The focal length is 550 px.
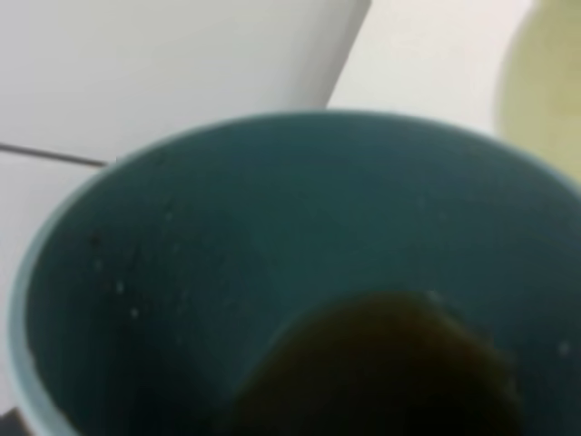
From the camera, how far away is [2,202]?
0.278 m
